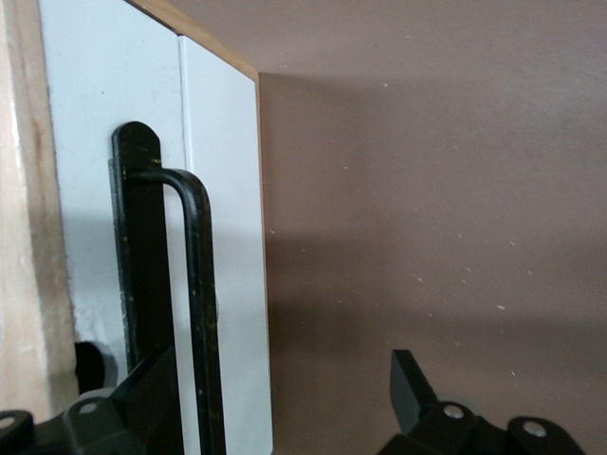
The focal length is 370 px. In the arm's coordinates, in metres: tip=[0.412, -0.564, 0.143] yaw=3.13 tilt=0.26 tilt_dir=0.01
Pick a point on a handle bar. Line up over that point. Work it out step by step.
Handle bar: pixel (196, 284)
Where the gripper would land: (340, 289)
Error right in the image ~ -0.035 m
Error up in the image ~ 0.040 m
Image right, in the arm's axes = (cos(yaw), sin(yaw)) = (cos(3.13), sin(3.13)) = (-1.000, 0.012)
Image up, in the arm's axes = (-sin(yaw), cos(yaw)) = (-0.012, -1.000)
Move = error right * image right + error up * image up = -0.035 * (-1.000, 0.012) + 0.040 * (-0.012, -1.000) = (0.035, -0.040) m
Target = tip + move = (0.412, -0.564) + (0.035, -0.040) = (0.447, -0.604) m
Length of the move = sqrt(0.035**2 + (-0.040)**2) = 0.053 m
Lined up already (within 0.02 m)? 0.053 >= 0.02, so no
